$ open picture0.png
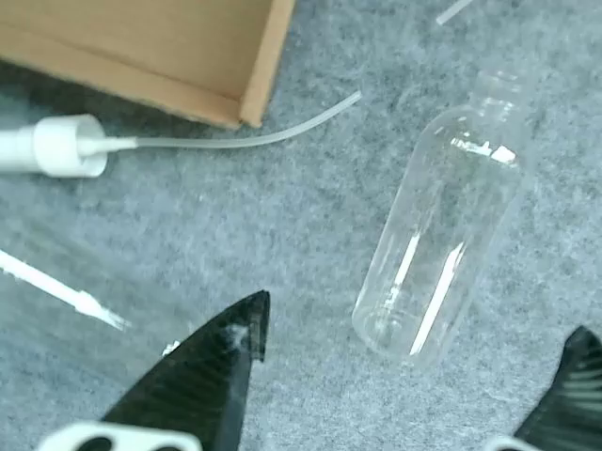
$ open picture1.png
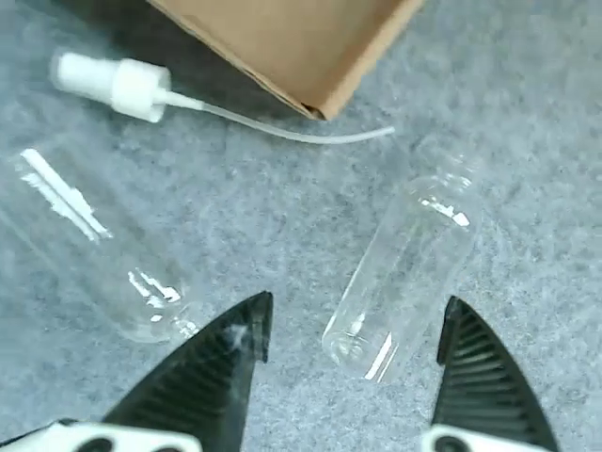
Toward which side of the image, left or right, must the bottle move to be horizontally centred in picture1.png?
left
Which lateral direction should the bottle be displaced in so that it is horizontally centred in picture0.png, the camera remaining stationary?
left
